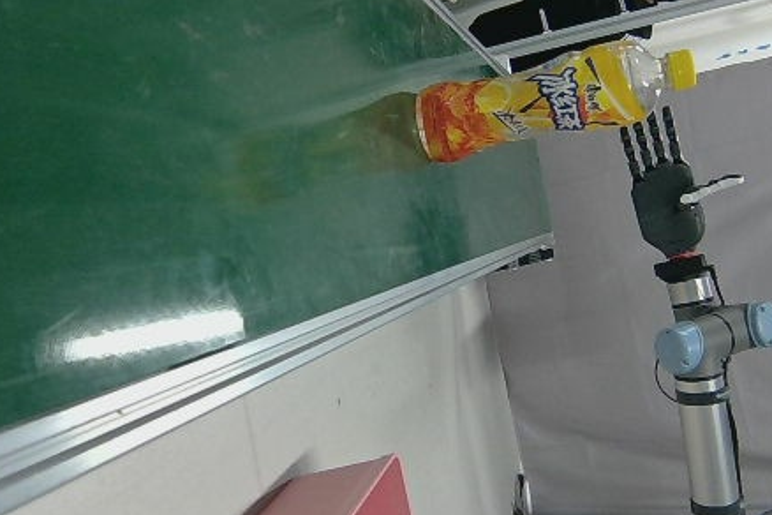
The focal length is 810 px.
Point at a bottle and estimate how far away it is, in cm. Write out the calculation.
Location: (605, 85)
Edge pixels: (548, 63), (563, 130)
Apparent size = sqrt((563 - 548)^2 + (130 - 63)^2) = 69 px
Real size: about 5.5 cm
Depth = focal length * real size / apparent size = 810 * 5.5 / 69 = 64.6 cm
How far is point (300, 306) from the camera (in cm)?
35.5
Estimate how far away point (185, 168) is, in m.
0.28
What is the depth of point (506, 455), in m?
1.67
